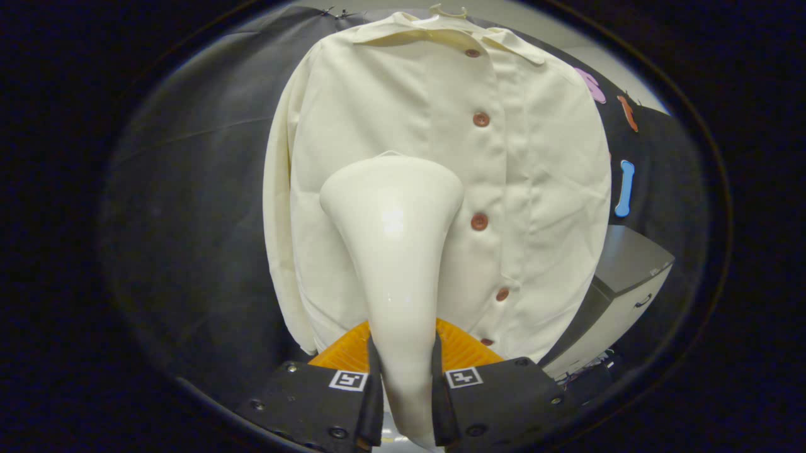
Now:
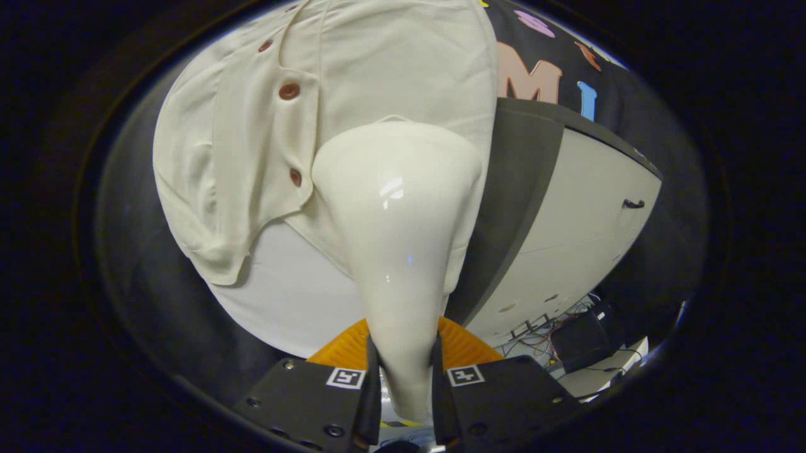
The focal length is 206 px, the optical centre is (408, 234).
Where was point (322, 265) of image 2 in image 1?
hidden
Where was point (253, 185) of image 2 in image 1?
hidden
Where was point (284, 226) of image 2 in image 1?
hidden
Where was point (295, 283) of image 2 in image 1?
hidden
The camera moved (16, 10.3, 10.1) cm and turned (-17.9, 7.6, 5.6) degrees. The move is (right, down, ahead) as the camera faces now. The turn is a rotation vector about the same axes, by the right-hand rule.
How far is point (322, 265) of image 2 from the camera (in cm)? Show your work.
In image 1: hidden, so can't triangulate
Estimated depth ≈ 19.4 cm
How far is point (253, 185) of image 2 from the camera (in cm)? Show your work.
In image 1: hidden, so can't triangulate
Estimated depth ≈ 13.3 cm
